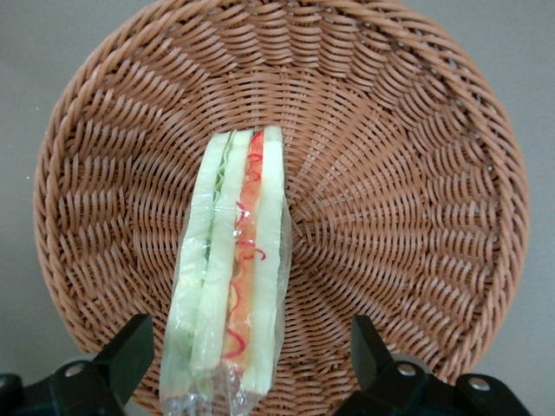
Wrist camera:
Input: How much do I need to move up or down, in my own frame, to center the gripper on the wrapped triangular pale-bread sandwich at (233, 277), in centimeters? A rough figure will do. Tell me briefly.
Output: A correction of 2 centimeters up.
Input: Tell me how to nudge the arm so it's aiming right at the round reddish-brown wicker basket at (416, 156). (Unit: centimeters) A rough figure will do. Tell me briefly.
Output: 11 centimeters to the right and 8 centimeters up, then it's aligned.
Input: What's the approach distance from the fingertips to the round reddish-brown wicker basket at (416, 156), in centimeters? A rough figure will do. Tell me briefly.
Output: 8 centimeters in the pointing direction.
